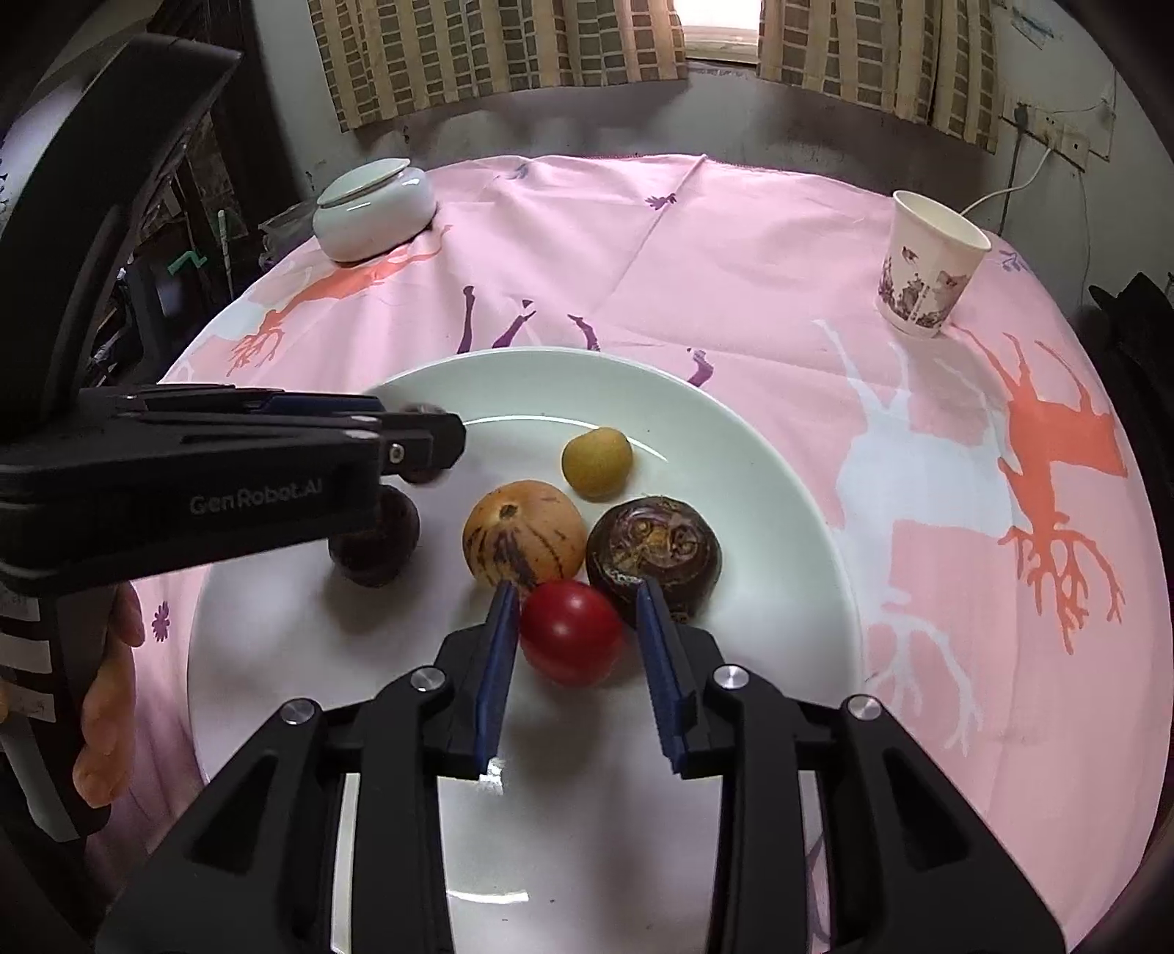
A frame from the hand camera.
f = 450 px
Input: To put a marker next to the dark red round fruit at (368, 558) on the side farthest from the paper cup at (935, 249), should it go on the left or right of the dark red round fruit at (368, 558) in the photo?
Output: Left.
Input: Supposing the image were spun a quarter turn twice, would the dark red round fruit at (368, 558) lie to the left or right of the red tomato at (569, 630)?
Output: Right.
Input: If you listed the objects in the order a Hebrew reader scans a line, which comes last, the red tomato at (569, 630) or the paper cup at (935, 249)?
Output: The red tomato.
